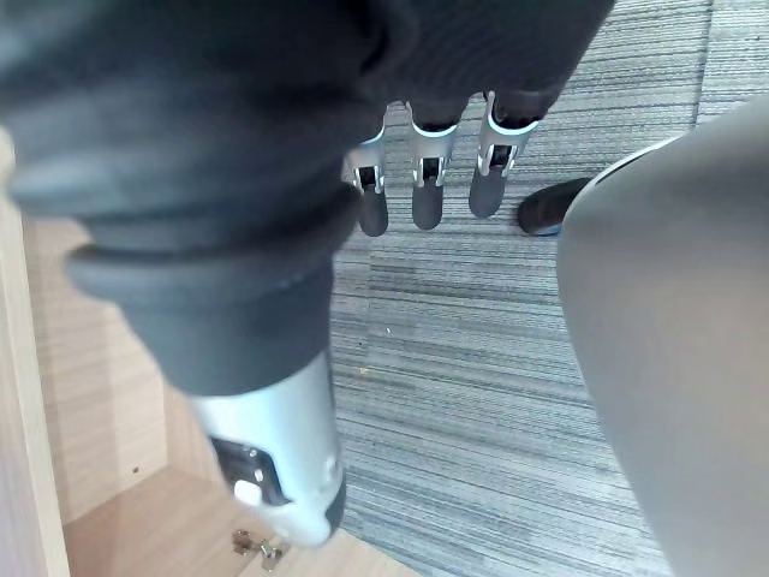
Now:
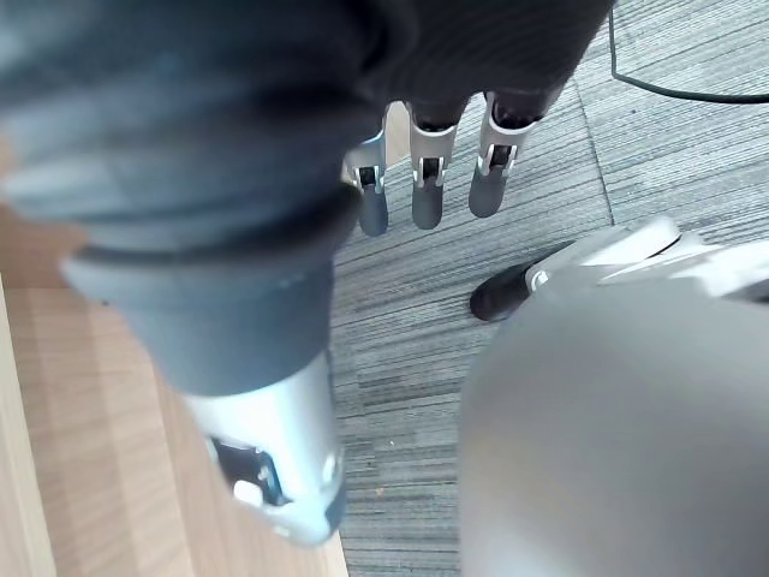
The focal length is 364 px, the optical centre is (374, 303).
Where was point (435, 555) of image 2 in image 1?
[400, 436]
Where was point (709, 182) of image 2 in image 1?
out of view
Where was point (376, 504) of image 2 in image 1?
[356, 381]
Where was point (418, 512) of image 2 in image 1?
[395, 397]
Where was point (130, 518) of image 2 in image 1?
[111, 336]
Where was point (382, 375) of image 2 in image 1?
[398, 263]
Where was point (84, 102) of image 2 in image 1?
on the gripper
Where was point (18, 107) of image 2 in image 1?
on the gripper
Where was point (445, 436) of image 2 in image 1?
[443, 337]
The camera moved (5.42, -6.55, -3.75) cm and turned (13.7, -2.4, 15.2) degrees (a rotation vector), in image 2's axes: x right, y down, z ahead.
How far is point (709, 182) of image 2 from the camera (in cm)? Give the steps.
Match in image 1: out of view, so can't triangulate
Estimated depth: about 49.0 cm
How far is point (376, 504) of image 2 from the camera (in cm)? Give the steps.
Match in image 1: (356, 381)
Lens distortion: small
With the camera's turn undone = (356, 381) rotated by (-13.7, 2.4, -15.2) degrees = (405, 478)
Disparity in x = 405 - 376 = 29 px
Pixels from centre = 405 - 374 = 31 px
Depth = (focal length * move right - pixels from centre * move ahead) / disparity = (364 * 5.42 - 31 * (-3.75)) / 29 = (1972.88 - (-116.25)) / 29 = 2089.13 / 29 = 72.0 cm
